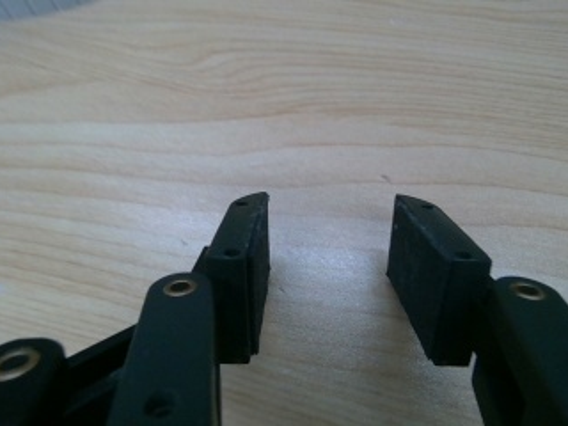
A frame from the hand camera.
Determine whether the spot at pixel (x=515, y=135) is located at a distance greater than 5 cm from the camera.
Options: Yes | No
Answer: Yes
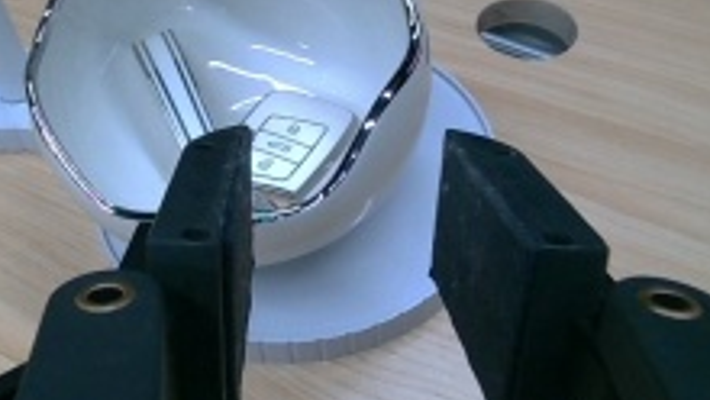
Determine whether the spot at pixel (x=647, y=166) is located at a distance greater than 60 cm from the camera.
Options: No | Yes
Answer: No
